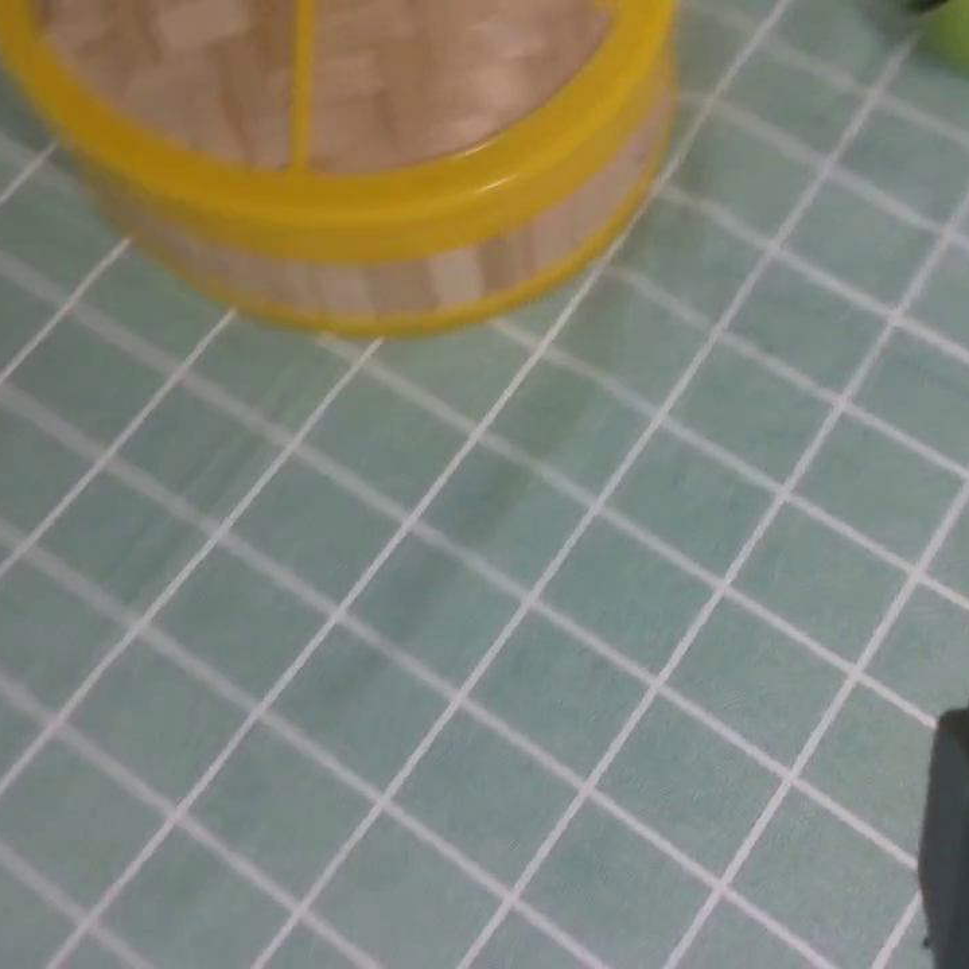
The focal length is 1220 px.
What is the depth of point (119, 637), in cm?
39.4
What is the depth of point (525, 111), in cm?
36.2
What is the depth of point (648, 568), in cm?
39.6
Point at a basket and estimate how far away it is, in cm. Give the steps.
Pixel: (403, 281)
Edge pixels: (81, 169), (658, 169)
Size in pixels = 658 − 81 = 577 px
Real size ≈ 19.1 cm
Depth = focal length × real size / size in pixels = 1220 × 19.1 / 577 = 40.4 cm
